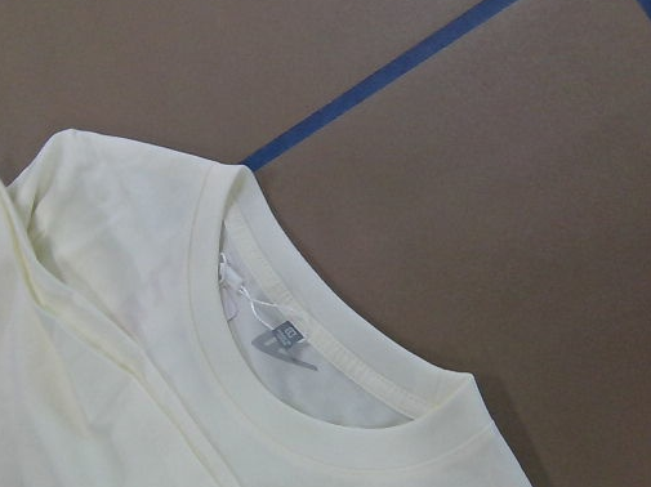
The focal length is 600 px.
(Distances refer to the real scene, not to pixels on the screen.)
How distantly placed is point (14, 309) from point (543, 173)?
0.336 metres

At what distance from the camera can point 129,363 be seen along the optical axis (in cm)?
35.0

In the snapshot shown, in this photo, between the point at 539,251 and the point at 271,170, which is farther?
the point at 271,170

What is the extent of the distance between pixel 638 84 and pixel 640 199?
0.053 metres

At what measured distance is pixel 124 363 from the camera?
35.2 centimetres

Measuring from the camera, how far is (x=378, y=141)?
314mm

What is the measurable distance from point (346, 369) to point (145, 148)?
0.607 feet

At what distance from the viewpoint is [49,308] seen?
38.2cm

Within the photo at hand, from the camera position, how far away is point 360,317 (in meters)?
0.302

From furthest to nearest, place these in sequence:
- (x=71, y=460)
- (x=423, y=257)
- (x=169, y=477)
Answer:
(x=71, y=460)
(x=169, y=477)
(x=423, y=257)

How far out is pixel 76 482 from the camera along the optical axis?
0.356 m

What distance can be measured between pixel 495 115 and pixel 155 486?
0.888 feet

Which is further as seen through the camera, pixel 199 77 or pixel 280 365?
pixel 199 77

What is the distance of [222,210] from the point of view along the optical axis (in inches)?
13.38

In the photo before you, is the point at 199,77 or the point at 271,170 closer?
the point at 271,170

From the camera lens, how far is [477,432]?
10.64 inches

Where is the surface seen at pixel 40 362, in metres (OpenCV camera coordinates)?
(-0.180, 0.075, 0.379)

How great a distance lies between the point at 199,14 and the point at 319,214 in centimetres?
15.3

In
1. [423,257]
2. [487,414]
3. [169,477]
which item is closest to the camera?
[487,414]

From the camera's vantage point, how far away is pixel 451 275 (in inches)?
11.38

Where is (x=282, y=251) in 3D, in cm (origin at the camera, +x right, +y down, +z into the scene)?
(-2.2, 0.4, 31.3)

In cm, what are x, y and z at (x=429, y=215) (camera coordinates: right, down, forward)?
(5.2, -1.4, 29.7)

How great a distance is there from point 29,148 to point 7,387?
6.30 inches
